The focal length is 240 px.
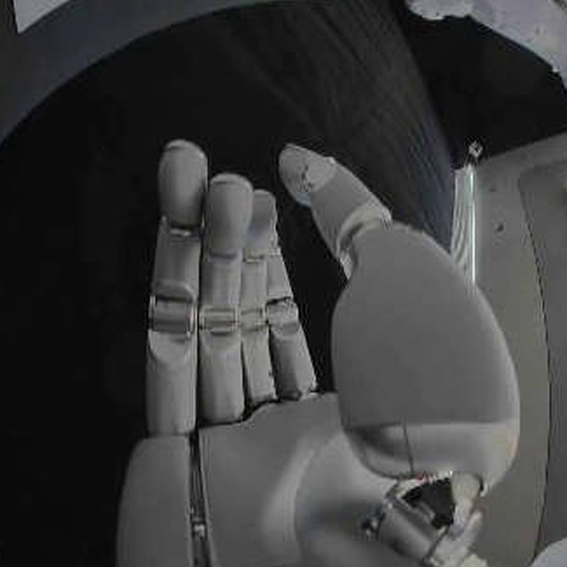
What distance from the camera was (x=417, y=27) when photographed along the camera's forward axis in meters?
1.735

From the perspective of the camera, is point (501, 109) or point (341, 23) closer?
point (341, 23)

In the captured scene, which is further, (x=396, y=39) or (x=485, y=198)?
(x=485, y=198)

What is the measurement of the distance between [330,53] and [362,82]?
27.4cm

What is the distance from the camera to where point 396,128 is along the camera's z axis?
1.318 meters

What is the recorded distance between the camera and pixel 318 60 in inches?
32.66

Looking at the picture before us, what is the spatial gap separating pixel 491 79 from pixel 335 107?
268.6 centimetres

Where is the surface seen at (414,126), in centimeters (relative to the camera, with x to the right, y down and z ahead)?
(107.2, -105.2, 156.8)

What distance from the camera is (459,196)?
2350mm

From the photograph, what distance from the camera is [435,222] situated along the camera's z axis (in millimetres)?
1740

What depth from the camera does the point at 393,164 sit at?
4.091ft

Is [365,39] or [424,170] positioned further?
[424,170]

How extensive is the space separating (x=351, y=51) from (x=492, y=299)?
178.5 centimetres

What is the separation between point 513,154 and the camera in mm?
1876

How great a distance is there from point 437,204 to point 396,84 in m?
0.965

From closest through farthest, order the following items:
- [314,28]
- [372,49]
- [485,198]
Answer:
[314,28] < [372,49] < [485,198]

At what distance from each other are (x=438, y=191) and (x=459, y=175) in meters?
1.262

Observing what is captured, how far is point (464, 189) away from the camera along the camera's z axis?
7.656 feet

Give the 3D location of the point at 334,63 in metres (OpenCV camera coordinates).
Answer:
(0.217, -0.840, 0.901)

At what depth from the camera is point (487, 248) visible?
1.643 m

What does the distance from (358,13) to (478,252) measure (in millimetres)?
1974

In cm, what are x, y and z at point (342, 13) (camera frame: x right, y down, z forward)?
(30.4, -128.4, 98.3)

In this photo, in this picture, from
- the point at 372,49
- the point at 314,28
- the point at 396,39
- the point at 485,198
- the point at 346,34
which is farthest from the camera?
the point at 485,198
